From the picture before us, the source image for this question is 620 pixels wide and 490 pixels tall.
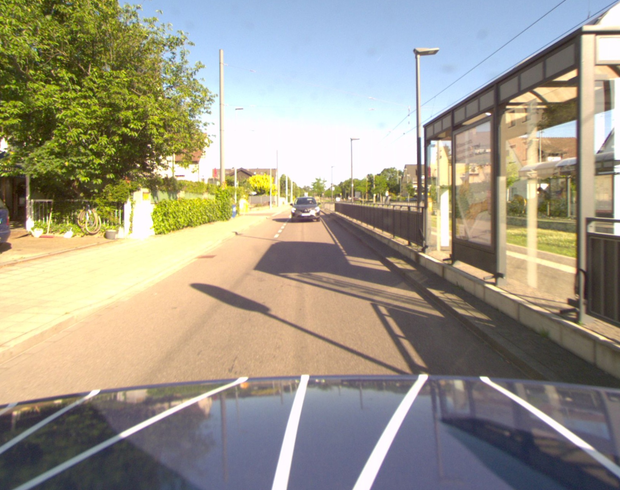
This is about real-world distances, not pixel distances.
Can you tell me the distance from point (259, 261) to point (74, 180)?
5757mm

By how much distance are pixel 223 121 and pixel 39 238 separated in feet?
42.5

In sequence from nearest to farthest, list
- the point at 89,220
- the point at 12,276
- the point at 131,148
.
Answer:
1. the point at 12,276
2. the point at 131,148
3. the point at 89,220

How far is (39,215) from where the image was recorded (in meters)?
11.5

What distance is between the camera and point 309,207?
22.1 m

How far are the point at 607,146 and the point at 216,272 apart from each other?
39658 mm

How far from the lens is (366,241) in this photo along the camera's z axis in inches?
469

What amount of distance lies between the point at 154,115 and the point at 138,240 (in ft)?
15.2

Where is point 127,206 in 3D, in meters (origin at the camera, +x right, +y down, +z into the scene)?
(-6.05, -1.29, 11.43)

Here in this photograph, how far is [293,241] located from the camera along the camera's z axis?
13.1 metres

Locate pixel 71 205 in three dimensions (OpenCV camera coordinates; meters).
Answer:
(-7.92, -1.32, 11.38)

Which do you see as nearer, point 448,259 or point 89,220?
point 448,259

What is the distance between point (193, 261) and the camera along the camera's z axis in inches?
380

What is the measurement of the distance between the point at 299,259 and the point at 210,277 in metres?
2.68

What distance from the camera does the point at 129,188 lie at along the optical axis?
11251 millimetres

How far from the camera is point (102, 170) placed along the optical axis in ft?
34.6

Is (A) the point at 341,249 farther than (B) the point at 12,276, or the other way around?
(A) the point at 341,249

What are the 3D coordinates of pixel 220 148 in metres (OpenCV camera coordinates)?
(-5.62, -6.04, 21.12)

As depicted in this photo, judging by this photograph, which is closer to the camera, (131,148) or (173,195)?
(131,148)

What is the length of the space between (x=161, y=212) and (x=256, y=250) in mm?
4347

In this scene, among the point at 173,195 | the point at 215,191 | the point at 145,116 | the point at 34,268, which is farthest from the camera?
the point at 215,191

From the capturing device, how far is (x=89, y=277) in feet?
23.5

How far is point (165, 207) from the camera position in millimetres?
13084
